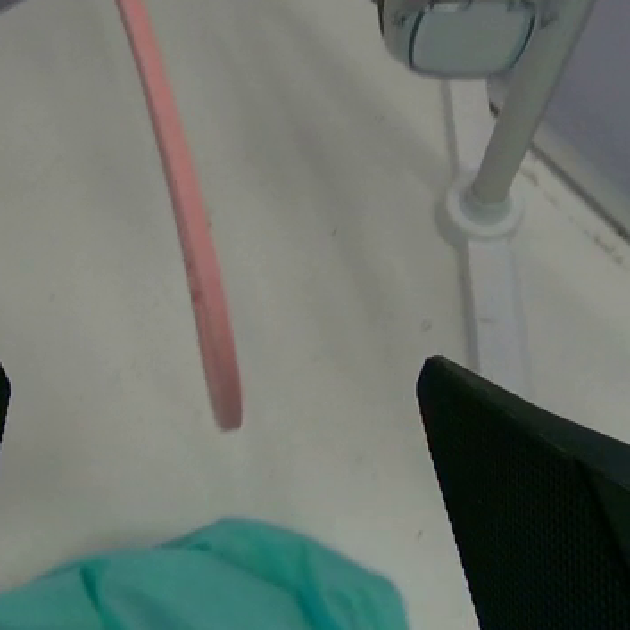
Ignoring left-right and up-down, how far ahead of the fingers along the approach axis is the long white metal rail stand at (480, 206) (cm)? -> 26.9 cm
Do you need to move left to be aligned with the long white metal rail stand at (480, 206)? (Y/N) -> N
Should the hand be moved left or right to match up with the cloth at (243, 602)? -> Right
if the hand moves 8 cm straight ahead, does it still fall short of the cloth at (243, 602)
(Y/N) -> N
